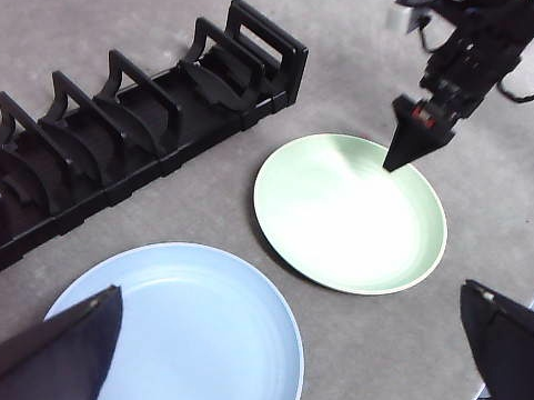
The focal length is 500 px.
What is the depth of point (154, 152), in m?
0.49
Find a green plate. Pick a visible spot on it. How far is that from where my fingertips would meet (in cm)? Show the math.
Where the fingertips would meet: pixel (292, 300), depth ~ 13.3 cm
Green plate: pixel (362, 228), depth ~ 51.8 cm
Ahead = object depth - fingertip depth = 51.8 - 13.3 = 38.5 cm
Right of the fingertips ~ 7.2 cm
Down from the fingertips ~ 0.4 cm
Straight-line distance = sqrt(ahead**2 + right**2 + down**2) = sqrt(38.5**2 + 7.2**2 + 0.4**2) = 39.2 cm
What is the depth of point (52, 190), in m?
0.45
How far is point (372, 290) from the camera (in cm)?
46.4
